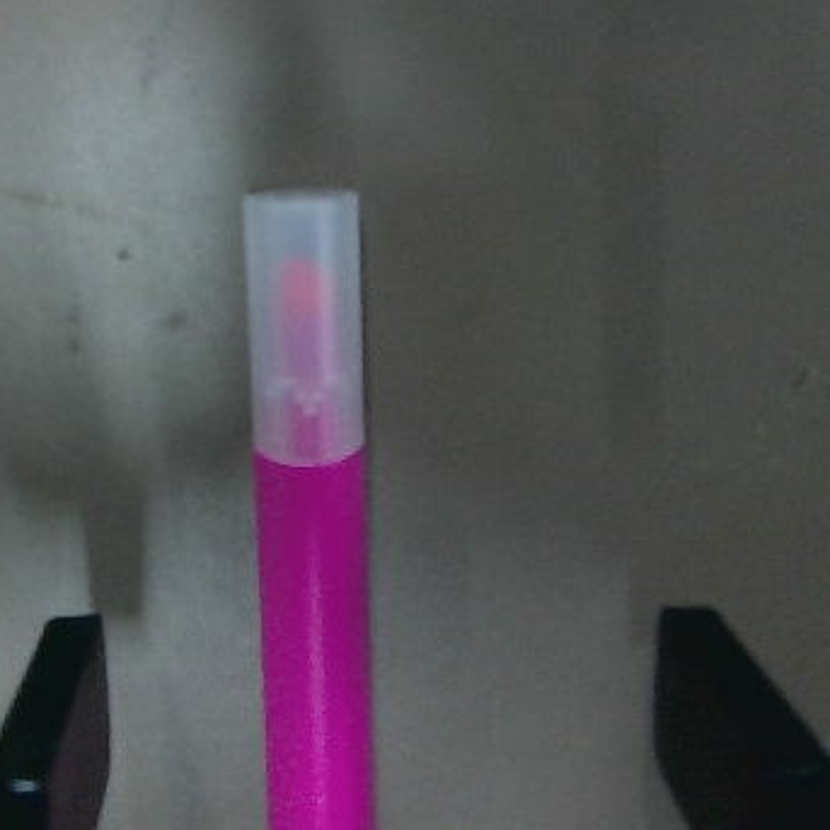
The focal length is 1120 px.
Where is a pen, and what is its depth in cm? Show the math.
Pixel: (301, 235)
Opposite edges: (258, 512), (364, 509)
Size in pixels = sqrt((364 - 258)^2 + (512 - 509)^2) = 106 px
True size: about 1.6 cm
Depth = focal length * true size / size in pixels = 1120 * 1.6 / 106 = 16.9 cm
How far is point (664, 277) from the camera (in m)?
0.157
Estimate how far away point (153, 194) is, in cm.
15.8
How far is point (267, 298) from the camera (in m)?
0.159
